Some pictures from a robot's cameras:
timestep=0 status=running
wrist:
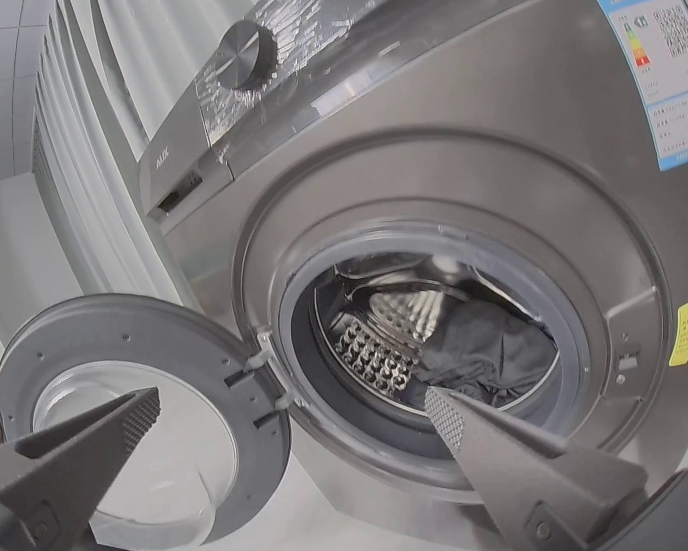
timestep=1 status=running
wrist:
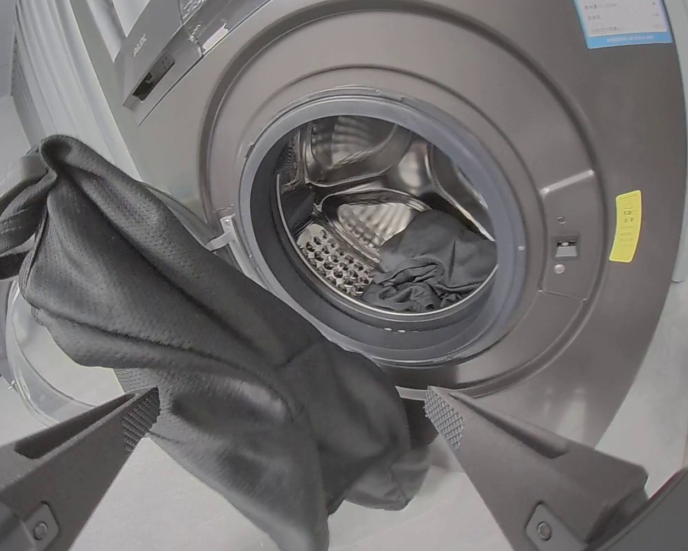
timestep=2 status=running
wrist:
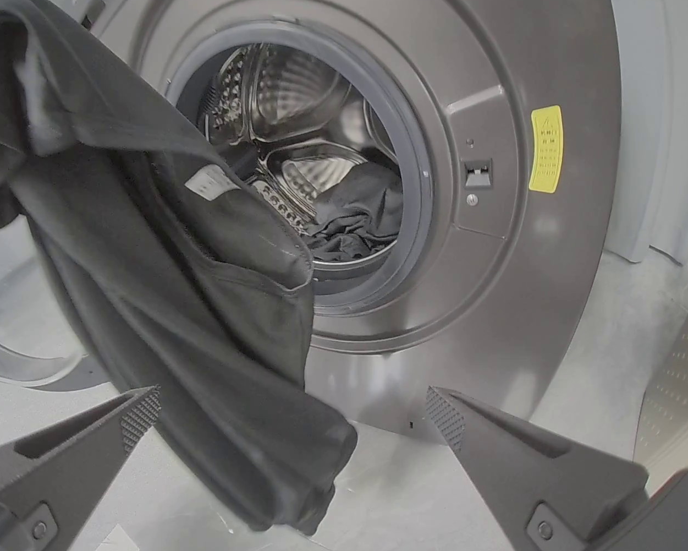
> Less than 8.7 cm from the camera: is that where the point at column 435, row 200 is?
no
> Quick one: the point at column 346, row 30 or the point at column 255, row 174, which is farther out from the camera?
the point at column 255, row 174
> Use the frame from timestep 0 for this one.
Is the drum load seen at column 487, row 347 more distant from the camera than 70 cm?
no
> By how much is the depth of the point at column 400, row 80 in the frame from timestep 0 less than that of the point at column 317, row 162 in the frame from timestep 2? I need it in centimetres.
40.2 cm
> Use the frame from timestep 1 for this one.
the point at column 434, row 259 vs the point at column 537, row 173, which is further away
the point at column 434, row 259
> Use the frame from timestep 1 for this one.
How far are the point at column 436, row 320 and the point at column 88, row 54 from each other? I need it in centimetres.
165.3 cm
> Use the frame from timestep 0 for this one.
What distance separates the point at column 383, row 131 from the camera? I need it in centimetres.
18.3 cm
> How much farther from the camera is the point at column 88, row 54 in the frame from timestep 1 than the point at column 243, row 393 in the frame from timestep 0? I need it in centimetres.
36.4 cm
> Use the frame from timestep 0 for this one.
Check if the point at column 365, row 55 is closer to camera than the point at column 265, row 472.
yes
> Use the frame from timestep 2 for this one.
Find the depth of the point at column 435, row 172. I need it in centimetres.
20.3 cm
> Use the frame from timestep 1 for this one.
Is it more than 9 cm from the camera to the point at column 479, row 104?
yes
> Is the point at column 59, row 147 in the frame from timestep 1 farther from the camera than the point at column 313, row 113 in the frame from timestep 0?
no
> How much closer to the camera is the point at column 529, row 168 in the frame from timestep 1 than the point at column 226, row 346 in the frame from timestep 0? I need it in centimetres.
15.4 cm
